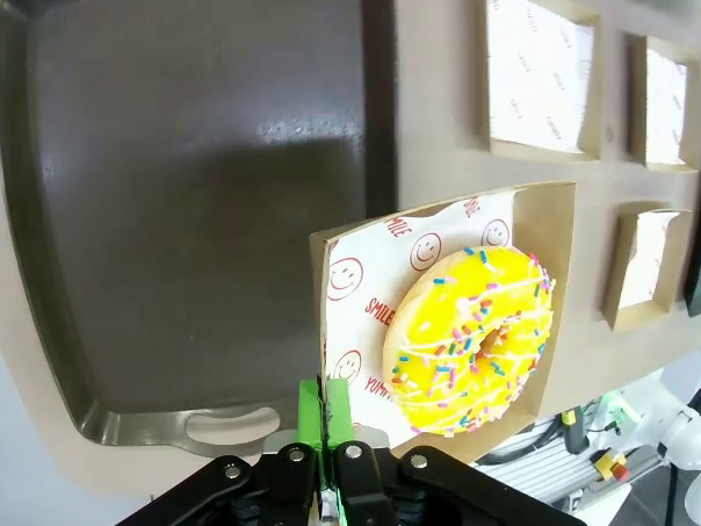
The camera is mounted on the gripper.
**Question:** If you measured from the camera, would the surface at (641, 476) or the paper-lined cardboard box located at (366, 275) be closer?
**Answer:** paper-lined cardboard box located at (366, 275)

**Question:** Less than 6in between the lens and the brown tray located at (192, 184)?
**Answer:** no

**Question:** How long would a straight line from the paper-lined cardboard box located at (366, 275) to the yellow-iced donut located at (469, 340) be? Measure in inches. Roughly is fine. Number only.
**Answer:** 2

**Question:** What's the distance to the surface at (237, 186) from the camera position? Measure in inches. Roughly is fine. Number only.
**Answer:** 11

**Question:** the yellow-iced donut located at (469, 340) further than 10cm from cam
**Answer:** yes

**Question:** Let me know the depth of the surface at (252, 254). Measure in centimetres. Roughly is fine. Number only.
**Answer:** 31

